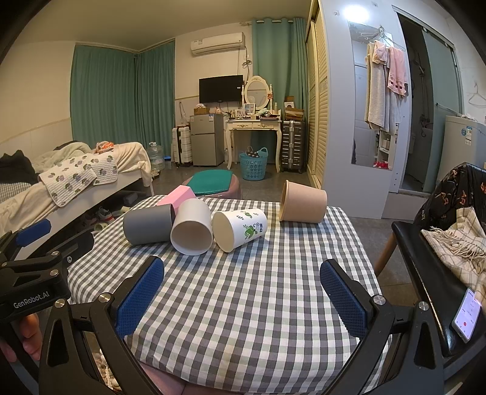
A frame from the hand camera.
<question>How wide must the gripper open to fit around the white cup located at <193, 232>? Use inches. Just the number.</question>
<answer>2.5</answer>
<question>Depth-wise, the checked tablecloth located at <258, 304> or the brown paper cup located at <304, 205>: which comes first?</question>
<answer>checked tablecloth</answer>
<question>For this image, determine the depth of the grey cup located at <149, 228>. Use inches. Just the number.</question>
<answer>12.2</answer>
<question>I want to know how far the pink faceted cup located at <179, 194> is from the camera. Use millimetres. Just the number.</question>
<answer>420</answer>
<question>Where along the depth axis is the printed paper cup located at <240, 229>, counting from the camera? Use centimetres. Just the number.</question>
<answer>29.5</answer>
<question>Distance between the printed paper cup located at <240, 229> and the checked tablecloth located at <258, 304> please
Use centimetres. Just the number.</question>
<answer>12.0</answer>
